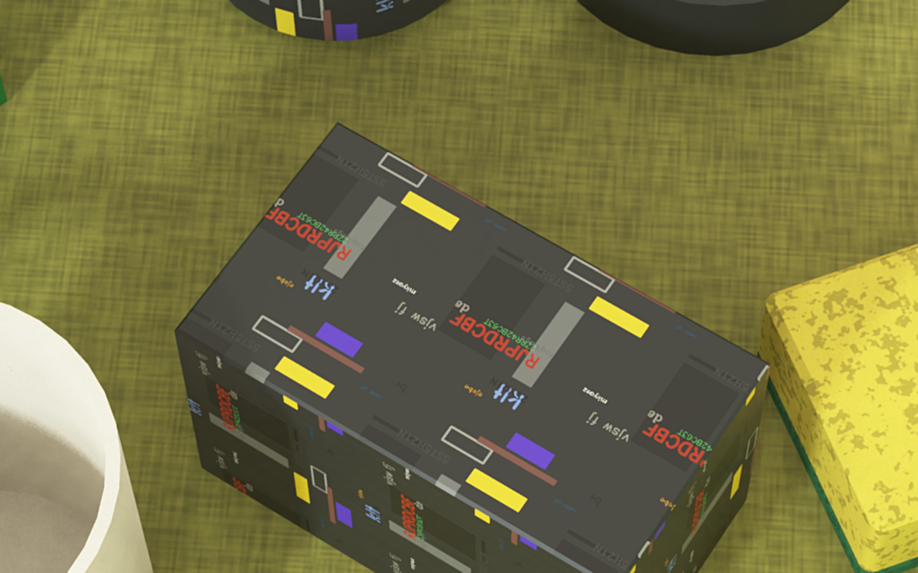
Question: Give me the depth of the box @ <460, 386>.
Answer: Approximately 26.5 inches.

Question: More than 40 inches between the camera and the surface at <840, 474>? Return a boolean.
Answer: false

Question: Depth of the surface at <469, 31> from the viewer?
Answer: It's about 31.7 inches away.

Question: Which is closer to the camera if you compare the surface at <330, 119> and the surface at <636, 472>?
Answer: It looks like the surface at <636, 472> is nearer.

Question: Taking depth into account, what's the distance between the surface at <636, 472> and the box @ <460, 386>?
Answer: Just about 1.7 inches.

Question: Given 53 inches, is the surface at <575, 554> nearer the camera than that? Return a boolean.
Answer: true

Question: Estimate, in the real 3D scene, the distance from the surface at <330, 119> to the surface at <603, 348>.
Answer: About 5.7 inches, straight-line.

Question: Quick one: depth of the surface at <278, 280>?
Answer: Estimated at 27.0 inches.

